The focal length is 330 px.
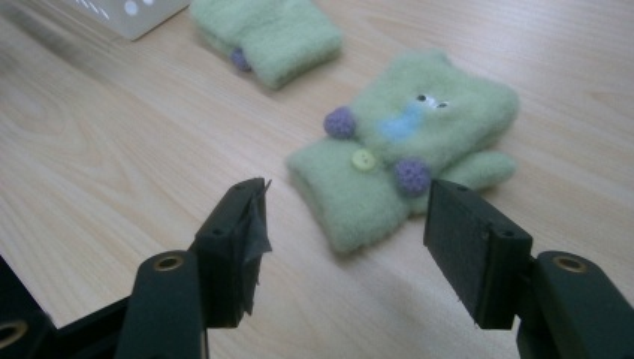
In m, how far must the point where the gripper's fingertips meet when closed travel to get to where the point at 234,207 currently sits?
0.043

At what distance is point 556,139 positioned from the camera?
0.161 metres

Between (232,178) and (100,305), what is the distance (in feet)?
0.273

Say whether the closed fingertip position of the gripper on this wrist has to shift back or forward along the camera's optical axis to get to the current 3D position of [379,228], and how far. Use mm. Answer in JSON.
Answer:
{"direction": "forward", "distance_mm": 30}

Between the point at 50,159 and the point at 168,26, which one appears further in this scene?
the point at 168,26

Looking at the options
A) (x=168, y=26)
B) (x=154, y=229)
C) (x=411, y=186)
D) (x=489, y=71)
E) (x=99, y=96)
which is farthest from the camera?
(x=168, y=26)

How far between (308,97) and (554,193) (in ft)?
0.445

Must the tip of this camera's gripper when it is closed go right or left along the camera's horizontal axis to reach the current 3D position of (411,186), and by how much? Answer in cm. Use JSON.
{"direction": "right", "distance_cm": 3.3}

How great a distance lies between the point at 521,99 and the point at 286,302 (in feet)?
0.533

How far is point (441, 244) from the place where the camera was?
0.093 m

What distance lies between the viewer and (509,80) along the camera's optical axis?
0.607 feet

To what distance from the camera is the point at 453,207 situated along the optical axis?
0.085 m

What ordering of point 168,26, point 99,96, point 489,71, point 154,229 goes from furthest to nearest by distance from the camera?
point 168,26, point 99,96, point 489,71, point 154,229

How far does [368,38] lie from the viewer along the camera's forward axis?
0.218 metres

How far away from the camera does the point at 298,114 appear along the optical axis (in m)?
0.191

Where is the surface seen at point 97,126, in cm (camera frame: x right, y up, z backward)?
(-14.0, 3.4, -20.7)

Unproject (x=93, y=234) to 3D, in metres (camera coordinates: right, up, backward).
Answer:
(-0.115, -0.028, -0.167)

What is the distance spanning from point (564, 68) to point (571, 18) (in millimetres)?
47

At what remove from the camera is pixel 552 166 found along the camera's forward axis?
0.507 ft

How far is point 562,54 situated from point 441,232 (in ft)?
0.562

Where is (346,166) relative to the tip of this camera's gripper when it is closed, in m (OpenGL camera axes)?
(0.006, 0.013, -0.045)

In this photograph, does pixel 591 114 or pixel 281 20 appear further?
pixel 281 20

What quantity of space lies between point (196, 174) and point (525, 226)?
0.163 m

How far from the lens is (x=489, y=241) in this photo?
7.0 centimetres

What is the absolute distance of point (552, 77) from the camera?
18.2cm

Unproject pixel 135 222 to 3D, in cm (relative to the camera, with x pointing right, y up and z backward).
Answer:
(-9.4, -2.2, -16.7)
